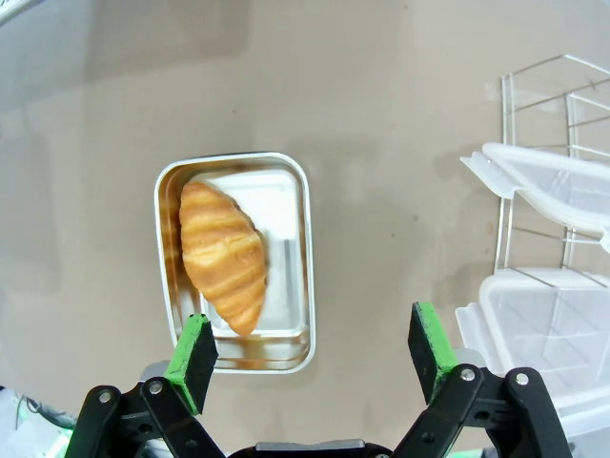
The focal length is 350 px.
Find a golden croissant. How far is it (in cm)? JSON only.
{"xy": [223, 253], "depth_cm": 27.7}
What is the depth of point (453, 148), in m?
0.297
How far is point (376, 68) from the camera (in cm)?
29.0
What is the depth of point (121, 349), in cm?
35.5
